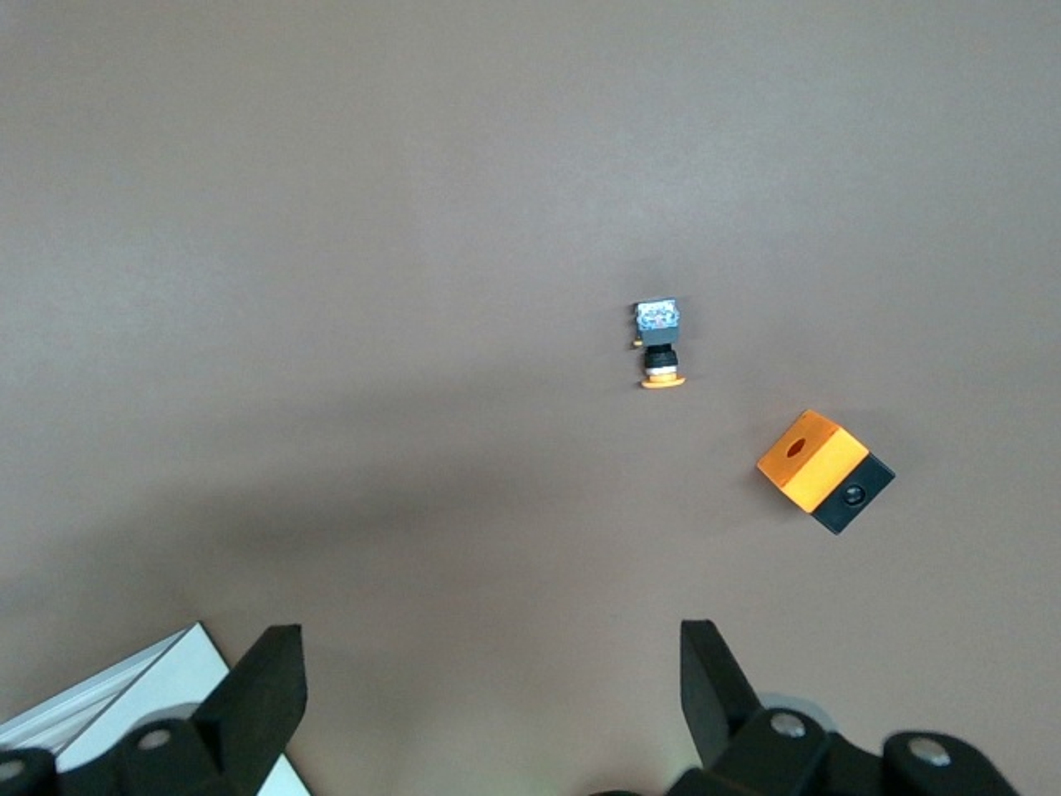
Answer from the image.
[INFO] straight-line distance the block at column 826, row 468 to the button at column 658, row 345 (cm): 17.4
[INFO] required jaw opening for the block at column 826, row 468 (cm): 9.2
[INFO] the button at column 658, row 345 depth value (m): 0.576
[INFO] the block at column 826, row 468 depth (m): 0.528
